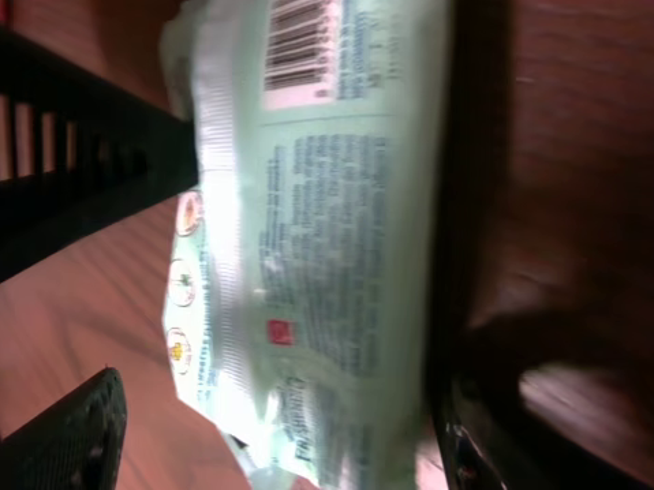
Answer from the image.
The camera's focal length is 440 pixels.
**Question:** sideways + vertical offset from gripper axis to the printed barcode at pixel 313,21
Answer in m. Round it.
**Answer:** Right by 0.01 m, up by 0.07 m

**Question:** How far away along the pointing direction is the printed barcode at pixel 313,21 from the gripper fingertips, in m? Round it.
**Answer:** 0.01 m

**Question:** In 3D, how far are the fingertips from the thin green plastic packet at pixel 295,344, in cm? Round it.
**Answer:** 2 cm

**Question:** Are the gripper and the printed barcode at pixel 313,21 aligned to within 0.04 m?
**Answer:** No

